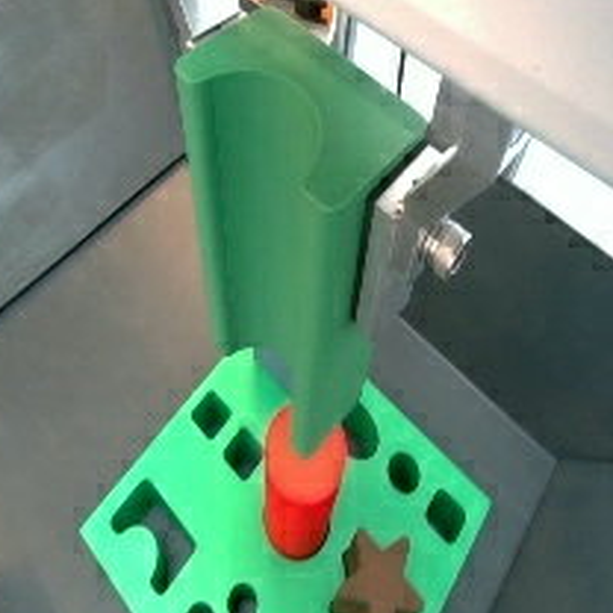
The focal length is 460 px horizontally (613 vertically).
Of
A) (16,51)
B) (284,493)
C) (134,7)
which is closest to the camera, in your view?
(284,493)

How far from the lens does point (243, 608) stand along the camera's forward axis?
35.6 cm

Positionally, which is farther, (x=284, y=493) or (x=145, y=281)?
(x=145, y=281)

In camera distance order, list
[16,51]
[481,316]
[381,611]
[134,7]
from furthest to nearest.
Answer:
[134,7], [16,51], [481,316], [381,611]

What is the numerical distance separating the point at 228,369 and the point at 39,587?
20.5 cm

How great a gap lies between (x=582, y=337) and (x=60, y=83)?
0.554 metres

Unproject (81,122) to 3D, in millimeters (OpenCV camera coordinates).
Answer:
(-259, -159, 513)

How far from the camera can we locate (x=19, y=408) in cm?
42.5

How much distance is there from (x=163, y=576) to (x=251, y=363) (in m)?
0.149

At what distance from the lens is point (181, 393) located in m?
0.445

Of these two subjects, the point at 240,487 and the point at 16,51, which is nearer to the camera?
the point at 240,487

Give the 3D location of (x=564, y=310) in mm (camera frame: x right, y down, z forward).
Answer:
(210, 3, 388)

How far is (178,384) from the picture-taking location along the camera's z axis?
0.449 m

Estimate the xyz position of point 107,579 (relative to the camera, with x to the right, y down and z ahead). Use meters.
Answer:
(-0.166, 0.170, 0.367)

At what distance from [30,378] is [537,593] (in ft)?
1.562

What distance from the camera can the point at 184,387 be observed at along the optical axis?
44.8 centimetres

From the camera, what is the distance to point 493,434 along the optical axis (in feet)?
1.480

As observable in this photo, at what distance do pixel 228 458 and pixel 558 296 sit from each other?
0.953 ft

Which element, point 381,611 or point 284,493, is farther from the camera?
point 381,611

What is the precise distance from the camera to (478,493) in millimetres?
375

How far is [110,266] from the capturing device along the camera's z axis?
505 mm

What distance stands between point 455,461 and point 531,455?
75 mm

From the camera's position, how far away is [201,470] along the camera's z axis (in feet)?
1.194
